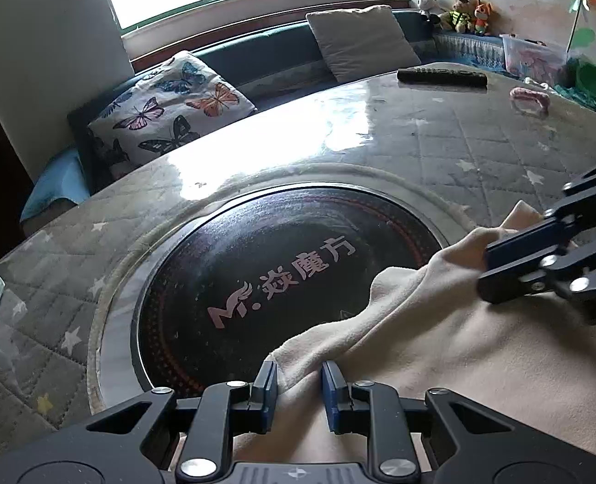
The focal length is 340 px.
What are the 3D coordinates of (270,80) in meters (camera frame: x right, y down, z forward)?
(-0.148, -0.892, 1.731)

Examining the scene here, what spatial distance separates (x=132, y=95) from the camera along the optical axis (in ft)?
4.318

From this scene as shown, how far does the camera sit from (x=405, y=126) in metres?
0.391

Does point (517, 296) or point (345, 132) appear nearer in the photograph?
point (517, 296)

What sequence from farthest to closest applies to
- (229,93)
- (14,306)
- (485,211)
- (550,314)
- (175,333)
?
(229,93) > (14,306) > (485,211) > (175,333) > (550,314)

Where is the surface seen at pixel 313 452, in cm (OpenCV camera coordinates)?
(0.7, 8.9, 12.6)

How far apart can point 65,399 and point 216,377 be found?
124 millimetres

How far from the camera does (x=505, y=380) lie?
125mm

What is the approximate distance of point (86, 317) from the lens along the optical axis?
9.75 inches

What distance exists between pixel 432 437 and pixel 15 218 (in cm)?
230.1

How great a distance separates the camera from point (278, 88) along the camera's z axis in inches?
69.46

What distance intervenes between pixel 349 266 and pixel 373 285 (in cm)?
3.4

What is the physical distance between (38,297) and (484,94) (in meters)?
0.673

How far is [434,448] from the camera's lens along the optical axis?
0.072 m

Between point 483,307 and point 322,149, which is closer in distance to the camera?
point 483,307

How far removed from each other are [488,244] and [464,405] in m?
0.132

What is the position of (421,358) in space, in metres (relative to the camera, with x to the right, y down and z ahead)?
(0.059, 0.054, 0.149)

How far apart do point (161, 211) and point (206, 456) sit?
32.6cm

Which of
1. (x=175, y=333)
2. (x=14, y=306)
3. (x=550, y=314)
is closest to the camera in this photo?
(x=550, y=314)

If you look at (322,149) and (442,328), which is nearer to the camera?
(442,328)

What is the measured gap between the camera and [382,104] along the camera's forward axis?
460mm

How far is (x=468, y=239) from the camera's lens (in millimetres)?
191

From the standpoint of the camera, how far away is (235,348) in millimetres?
203
